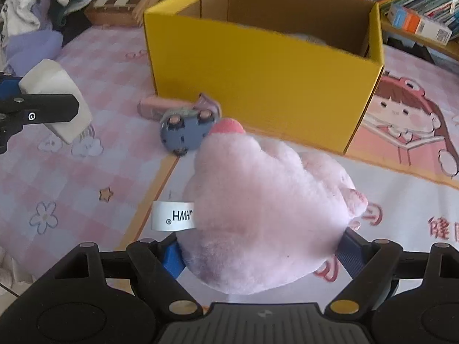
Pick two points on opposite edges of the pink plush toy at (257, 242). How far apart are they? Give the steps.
True span ~ 6.4 cm
Opposite edges: (239, 294), (292, 149)
Span in pixels = sqrt((292 - 239)**2 + (294 - 149)**2) = 154 px
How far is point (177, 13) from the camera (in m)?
0.28
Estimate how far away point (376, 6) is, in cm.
31.4
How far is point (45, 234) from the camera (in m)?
0.20
